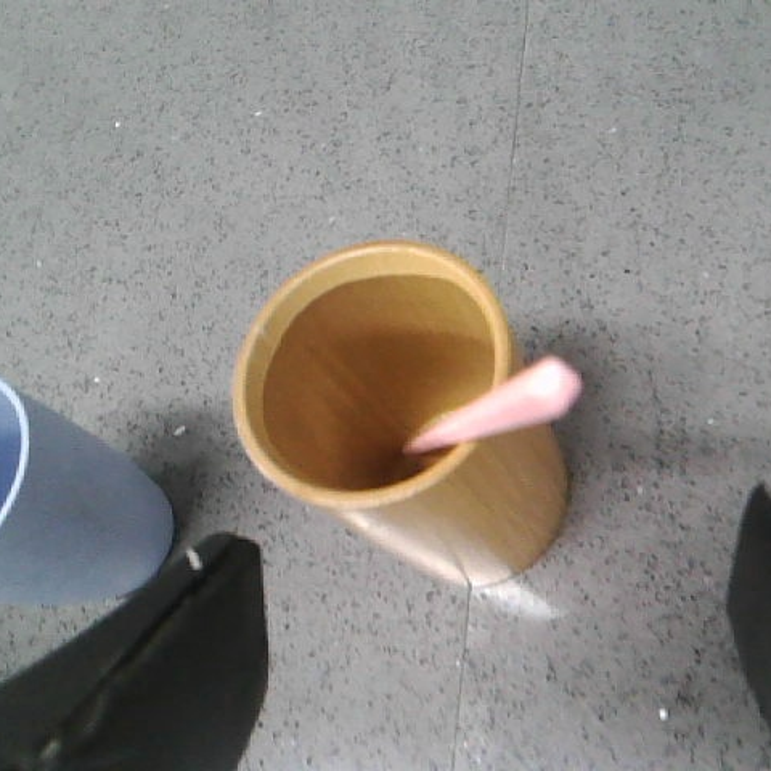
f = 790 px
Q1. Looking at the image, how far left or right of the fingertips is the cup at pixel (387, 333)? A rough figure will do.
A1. Left 3cm.

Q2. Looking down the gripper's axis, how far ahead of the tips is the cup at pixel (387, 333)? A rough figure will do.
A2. 16cm.

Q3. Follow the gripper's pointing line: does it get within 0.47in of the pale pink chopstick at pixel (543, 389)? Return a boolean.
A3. False

